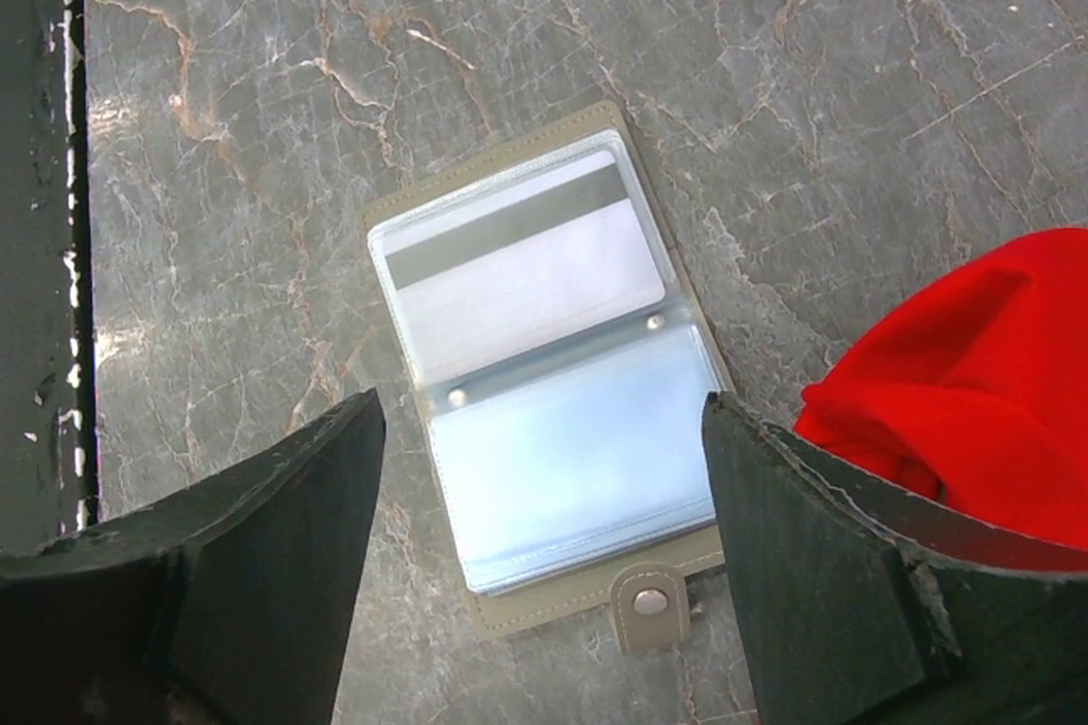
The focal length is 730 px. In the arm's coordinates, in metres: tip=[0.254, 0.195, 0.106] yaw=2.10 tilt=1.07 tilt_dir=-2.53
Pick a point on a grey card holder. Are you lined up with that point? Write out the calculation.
Grey card holder: at (564, 365)
Going straight down, the gripper lands at: (586, 424)
Error right in the picture ≈ -0.007 m
Error up in the picture ≈ 0.019 m
Picture right, in the arm's axes = (cos(yaw), sin(yaw)) = (cos(2.10), sin(2.10)) = (-0.505, 0.863)
Picture up, in the arm's axes = (-sin(yaw), cos(yaw)) = (-0.863, -0.505)
Move = error right × picture right + error up × picture up = -0.007 × (-0.505, 0.863) + 0.019 × (-0.863, -0.505) = (-0.013, -0.016) m
New position = tip + move = (0.254, 0.195) + (-0.013, -0.016) = (0.241, 0.179) m
Length of the move = √((-0.013)² + (-0.016)²) = 0.021 m
Lined up (within 0.02 m)? 0.021 ≥ 0.02, so no
